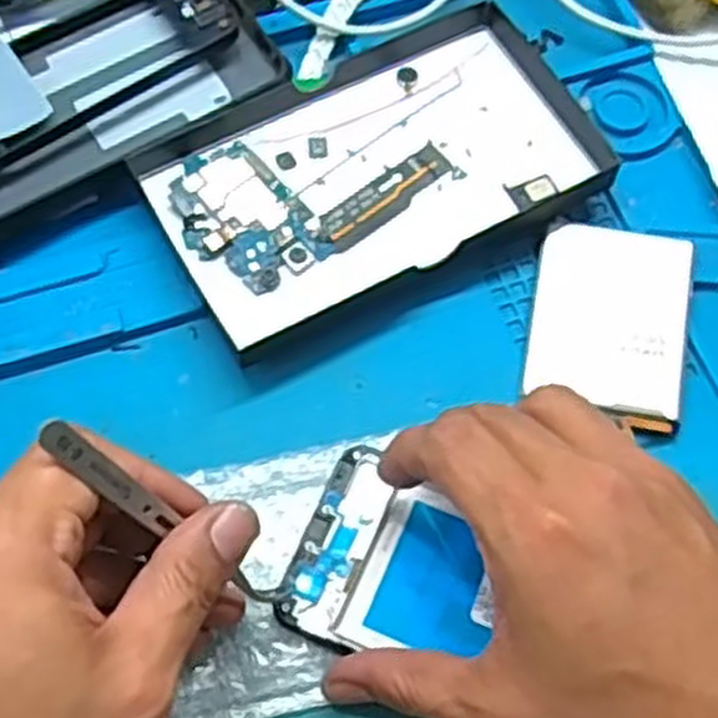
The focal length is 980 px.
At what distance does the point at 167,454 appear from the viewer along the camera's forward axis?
1.240ft

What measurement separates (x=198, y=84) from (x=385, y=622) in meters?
0.244

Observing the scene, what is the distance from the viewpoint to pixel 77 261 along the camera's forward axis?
0.408 meters

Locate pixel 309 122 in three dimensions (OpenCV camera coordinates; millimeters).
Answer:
(-22, -101, 434)

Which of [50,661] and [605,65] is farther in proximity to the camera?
[605,65]

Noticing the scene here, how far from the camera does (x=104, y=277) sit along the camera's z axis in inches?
15.92

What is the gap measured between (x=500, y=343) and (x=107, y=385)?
0.522 ft

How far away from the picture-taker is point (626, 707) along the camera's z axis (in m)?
0.258

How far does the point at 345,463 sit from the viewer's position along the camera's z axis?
36.6 centimetres

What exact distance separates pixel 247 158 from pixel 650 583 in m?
0.249

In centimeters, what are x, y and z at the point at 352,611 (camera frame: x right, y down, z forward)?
(-0.2, 9.0, 34.3)

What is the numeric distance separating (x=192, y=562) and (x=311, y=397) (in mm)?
117

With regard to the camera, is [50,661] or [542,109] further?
[542,109]

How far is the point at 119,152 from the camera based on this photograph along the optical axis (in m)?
0.422

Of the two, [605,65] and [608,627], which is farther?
[605,65]

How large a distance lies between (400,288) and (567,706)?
199mm

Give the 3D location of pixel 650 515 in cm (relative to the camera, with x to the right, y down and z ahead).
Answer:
(8.1, 4.4, 27.4)

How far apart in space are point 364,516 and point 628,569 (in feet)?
0.375

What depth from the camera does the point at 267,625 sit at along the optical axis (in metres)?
0.344

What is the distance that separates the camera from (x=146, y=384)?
39.1 cm

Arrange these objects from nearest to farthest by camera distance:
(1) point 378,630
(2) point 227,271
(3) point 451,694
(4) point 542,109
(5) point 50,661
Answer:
(5) point 50,661
(3) point 451,694
(1) point 378,630
(2) point 227,271
(4) point 542,109

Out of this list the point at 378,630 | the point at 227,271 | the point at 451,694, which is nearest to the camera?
the point at 451,694

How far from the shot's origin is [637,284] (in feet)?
1.339
